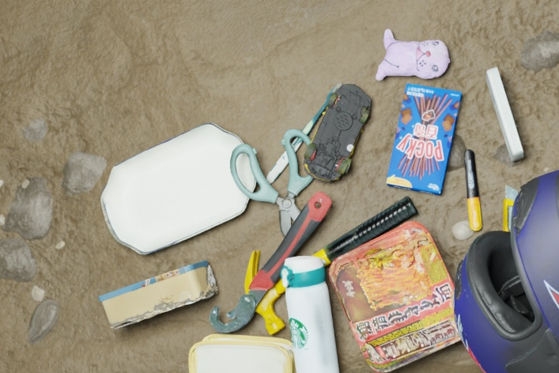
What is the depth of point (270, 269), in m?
1.106
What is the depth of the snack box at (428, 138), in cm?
109.7
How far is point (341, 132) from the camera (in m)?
1.094
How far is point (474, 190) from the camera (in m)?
1.079
